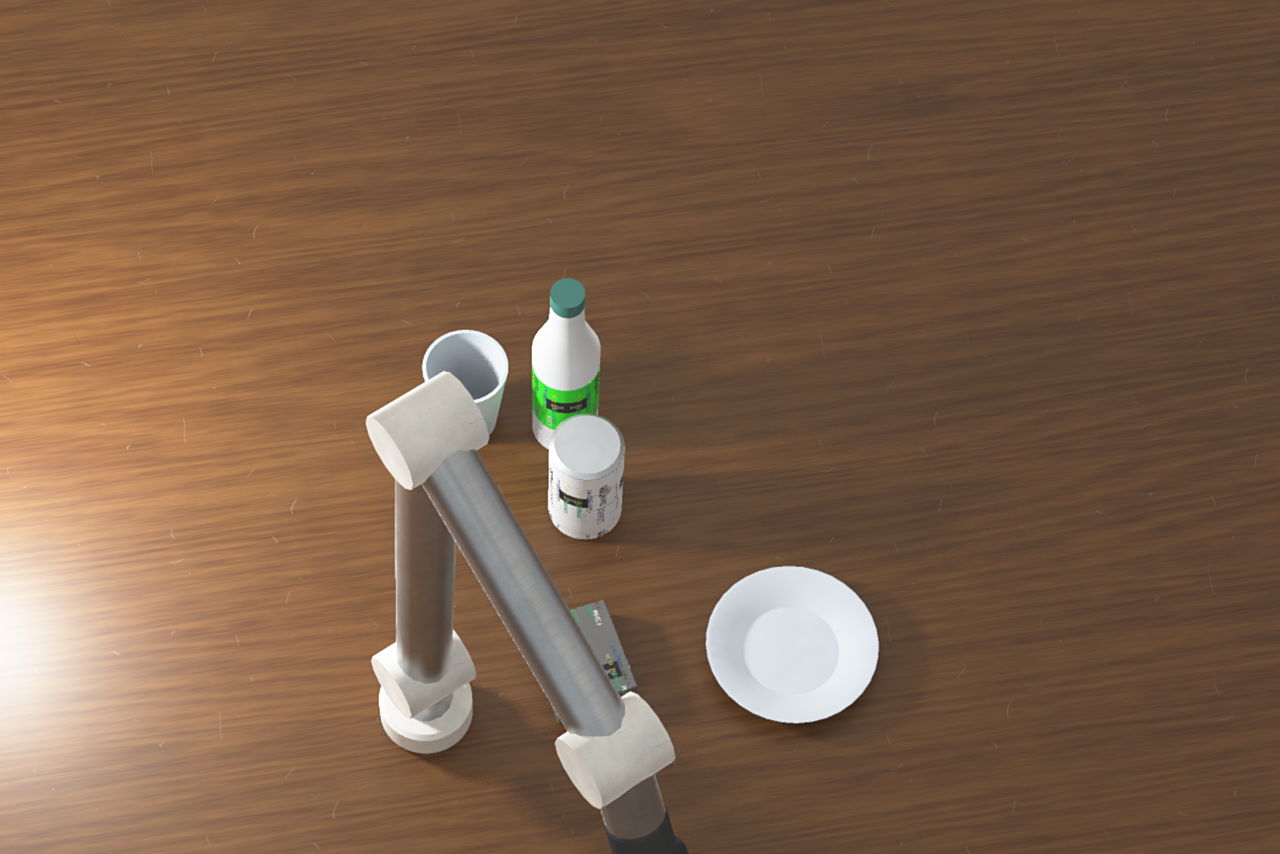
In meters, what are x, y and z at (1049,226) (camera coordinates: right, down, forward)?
(0.392, -0.192, 3.093)

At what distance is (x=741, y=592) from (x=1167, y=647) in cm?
38.3

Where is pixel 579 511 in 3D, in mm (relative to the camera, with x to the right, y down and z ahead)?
(-54, 75, 2863)

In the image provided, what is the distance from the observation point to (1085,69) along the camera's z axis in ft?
10.447

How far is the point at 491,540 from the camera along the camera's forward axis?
2335mm

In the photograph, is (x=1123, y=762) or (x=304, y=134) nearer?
(x=1123, y=762)

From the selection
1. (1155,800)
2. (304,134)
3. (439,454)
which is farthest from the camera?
(304,134)

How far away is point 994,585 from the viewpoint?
114.35 inches

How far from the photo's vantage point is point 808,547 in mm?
2917

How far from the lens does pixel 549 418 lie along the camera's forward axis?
114.46 inches

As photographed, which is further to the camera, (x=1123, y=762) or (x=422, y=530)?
(x=1123, y=762)

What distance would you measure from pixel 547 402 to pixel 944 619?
0.404 m

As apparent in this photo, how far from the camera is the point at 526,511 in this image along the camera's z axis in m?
2.926

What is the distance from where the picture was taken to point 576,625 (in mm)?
2373

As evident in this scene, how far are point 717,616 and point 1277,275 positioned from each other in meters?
0.657

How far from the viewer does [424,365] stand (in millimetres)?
2887

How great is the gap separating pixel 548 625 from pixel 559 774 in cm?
47.6
